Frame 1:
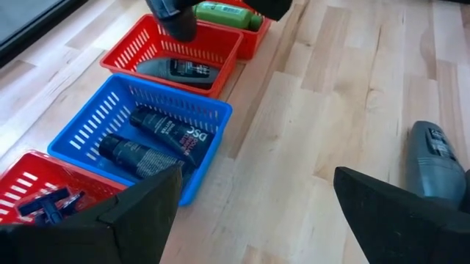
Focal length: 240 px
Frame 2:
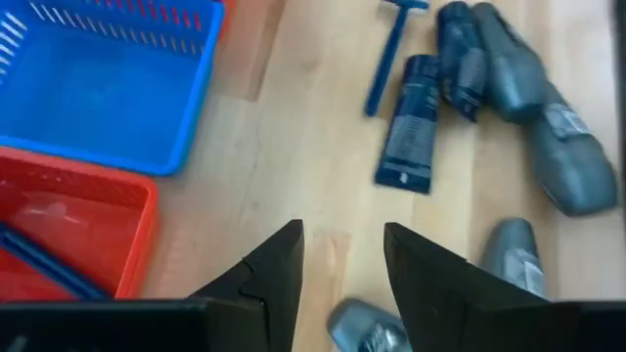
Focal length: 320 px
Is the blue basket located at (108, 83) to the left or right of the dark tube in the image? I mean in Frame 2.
left
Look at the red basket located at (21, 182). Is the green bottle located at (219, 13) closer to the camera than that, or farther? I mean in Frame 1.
farther
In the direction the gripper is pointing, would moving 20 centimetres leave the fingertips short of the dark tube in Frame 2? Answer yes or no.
no
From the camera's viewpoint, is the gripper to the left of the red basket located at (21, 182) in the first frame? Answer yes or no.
no
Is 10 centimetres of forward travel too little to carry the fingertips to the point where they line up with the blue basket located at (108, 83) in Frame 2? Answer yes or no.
yes
